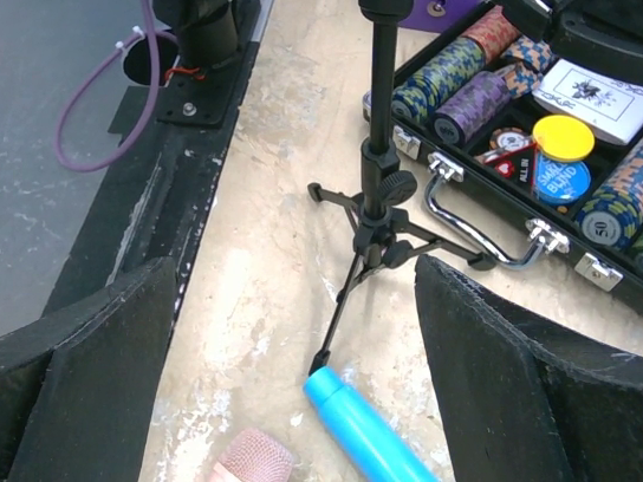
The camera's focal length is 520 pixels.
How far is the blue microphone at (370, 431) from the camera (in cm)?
32.6
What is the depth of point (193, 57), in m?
0.535
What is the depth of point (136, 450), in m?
0.120
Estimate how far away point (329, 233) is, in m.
0.442
